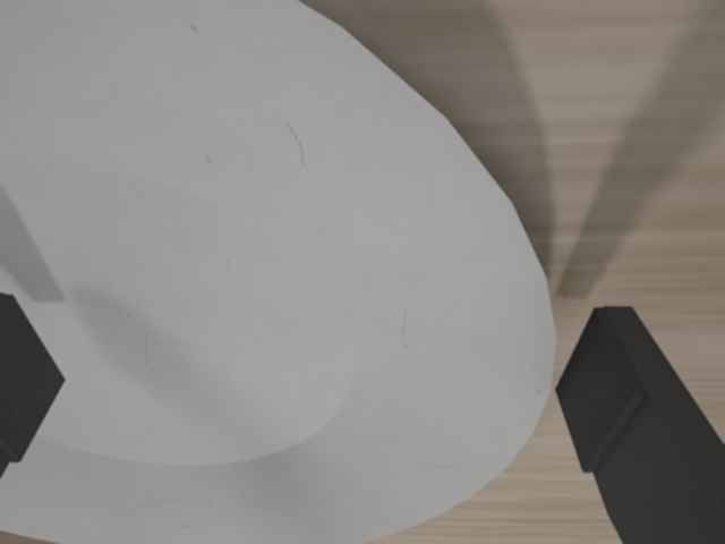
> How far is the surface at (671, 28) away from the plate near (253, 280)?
Around 7.7 centimeters.
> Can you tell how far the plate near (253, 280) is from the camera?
Roughly 9.5 centimeters from the viewpoint.
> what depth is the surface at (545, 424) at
Estimated at 13.4 centimeters.
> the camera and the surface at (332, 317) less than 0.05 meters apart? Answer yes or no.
No.
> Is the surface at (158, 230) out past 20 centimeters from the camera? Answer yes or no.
No.
